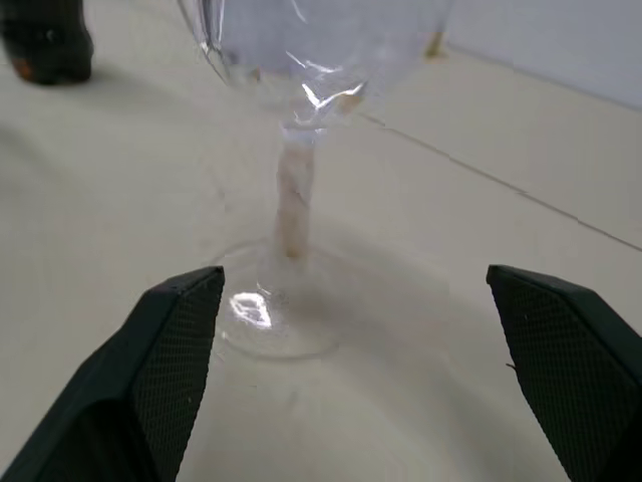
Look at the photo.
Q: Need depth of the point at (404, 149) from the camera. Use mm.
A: 306 millimetres
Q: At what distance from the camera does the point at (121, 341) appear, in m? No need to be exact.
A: 0.06 metres
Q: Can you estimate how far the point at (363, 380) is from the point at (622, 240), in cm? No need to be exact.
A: 22 centimetres
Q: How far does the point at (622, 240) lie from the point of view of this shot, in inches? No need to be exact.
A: 10 inches
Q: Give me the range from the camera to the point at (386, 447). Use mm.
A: 127 millimetres
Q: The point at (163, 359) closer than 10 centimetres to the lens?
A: yes
